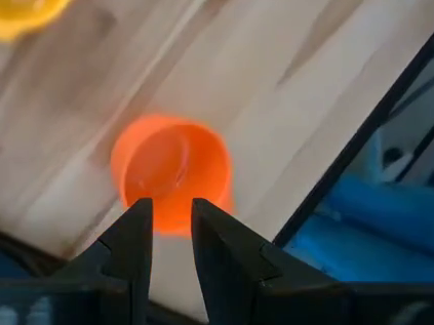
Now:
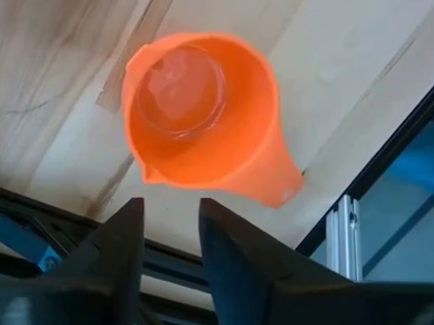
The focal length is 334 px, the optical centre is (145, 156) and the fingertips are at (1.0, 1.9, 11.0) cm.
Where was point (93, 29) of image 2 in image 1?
[97, 101]
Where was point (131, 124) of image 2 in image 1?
[124, 179]
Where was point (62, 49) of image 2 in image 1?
[67, 115]
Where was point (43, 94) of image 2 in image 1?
[44, 149]
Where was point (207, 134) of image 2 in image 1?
[174, 191]
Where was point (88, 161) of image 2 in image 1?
[73, 207]
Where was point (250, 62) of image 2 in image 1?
[213, 142]
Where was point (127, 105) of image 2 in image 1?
[126, 164]
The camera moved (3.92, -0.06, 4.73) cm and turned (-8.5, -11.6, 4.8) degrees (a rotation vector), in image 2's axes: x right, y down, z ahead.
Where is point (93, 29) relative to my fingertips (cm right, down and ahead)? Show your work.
Same point in image 1: (97, 101)
Lens distortion: small
With the camera's turn undone = (97, 101) rotated by (8.5, 11.6, -4.8) degrees = (158, 51)
Disparity in x = 158 - 93 = 65 px
Pixels from centre = 158 - 145 = 13 px
Depth = (focal length · move right - pixels from centre · move ahead) / disparity = (334 · 3.92 - 13 · 4.73) / 65 = (1309.28 - 61.49) / 65 = 1247.79 / 65 = 19.2 cm
Right of the camera = (x - centre x) · depth / focal length = (93 - 145) · 19.2 / 334 = -3.0 cm
Down from the camera = (y - centre y) · depth / focal length = (29 - 156) · 19.2 / 334 = -7.3 cm
Offset = (right, down, depth) - fingertips = (-3.0, -7.3, 19.2) - (1.0, 1.9, 11.0) = (-4.0, -9.2, 8.2) cm
Between the fingers? no
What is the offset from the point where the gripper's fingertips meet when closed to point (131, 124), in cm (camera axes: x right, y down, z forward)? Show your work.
Same point in image 1: (124, 179)
Lens distortion: small
With the camera's turn undone = (124, 179) rotated by (8.5, 11.6, -4.8) degrees = (192, 128)
Disparity in x = 192 - 131 = 61 px
Pixels from centre = 192 - 145 = 47 px
Depth = (focal length · move right - pixels from centre · move ahead) / disparity = (334 · 3.92 - 47 · 4.73) / 61 = (1309.28 - 222.31) / 61 = 1086.97 / 61 = 17.8 cm
Right of the camera = (x - centre x) · depth / focal length = (131 - 145) · 17.8 / 334 = -0.7 cm
Down from the camera = (y - centre y) · depth / focal length = (124 - 156) · 17.8 / 334 = -1.7 cm
Offset = (right, down, depth) - fingertips = (-0.7, -1.7, 17.8) - (1.0, 1.9, 11.0) = (-1.7, -3.6, 6.8) cm
Between the fingers? no
